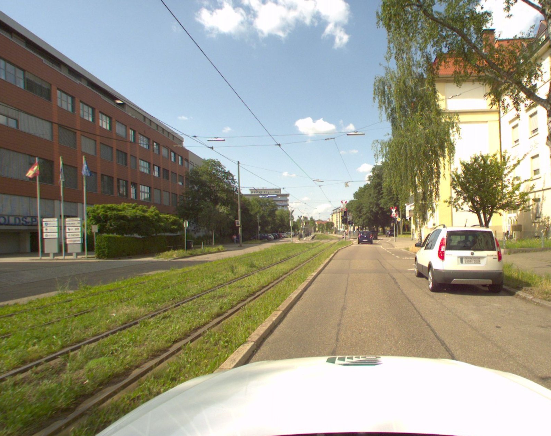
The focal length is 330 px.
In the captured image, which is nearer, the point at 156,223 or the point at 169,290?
the point at 169,290

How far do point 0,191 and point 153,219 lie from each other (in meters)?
17.3

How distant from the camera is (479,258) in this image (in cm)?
684

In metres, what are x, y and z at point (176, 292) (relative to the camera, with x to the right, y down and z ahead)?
(-2.34, 1.84, 9.02)

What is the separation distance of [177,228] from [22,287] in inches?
777

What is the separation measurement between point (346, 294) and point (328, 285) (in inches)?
59.7

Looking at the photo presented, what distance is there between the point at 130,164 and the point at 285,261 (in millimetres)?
48334

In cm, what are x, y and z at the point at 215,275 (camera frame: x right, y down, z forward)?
(-192, 200, 1228)

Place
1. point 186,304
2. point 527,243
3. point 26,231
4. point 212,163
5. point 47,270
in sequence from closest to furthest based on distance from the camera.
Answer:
1. point 186,304
2. point 527,243
3. point 47,270
4. point 26,231
5. point 212,163

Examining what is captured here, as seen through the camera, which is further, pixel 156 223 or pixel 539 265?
pixel 156 223

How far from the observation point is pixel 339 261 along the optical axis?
53.5 feet

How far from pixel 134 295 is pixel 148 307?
230 cm

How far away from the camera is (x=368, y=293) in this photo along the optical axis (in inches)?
303

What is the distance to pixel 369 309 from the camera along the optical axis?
6.27m

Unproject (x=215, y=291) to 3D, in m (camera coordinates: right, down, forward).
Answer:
(-1.43, 1.87, 9.05)

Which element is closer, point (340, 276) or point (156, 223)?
point (340, 276)

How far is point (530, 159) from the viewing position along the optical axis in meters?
22.1

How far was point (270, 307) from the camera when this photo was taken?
610 centimetres

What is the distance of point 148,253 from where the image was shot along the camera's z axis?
3079cm

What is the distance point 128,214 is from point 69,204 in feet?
71.0

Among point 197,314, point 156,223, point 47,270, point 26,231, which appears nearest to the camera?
point 197,314

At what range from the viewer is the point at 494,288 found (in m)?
6.92

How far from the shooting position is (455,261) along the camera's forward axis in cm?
695
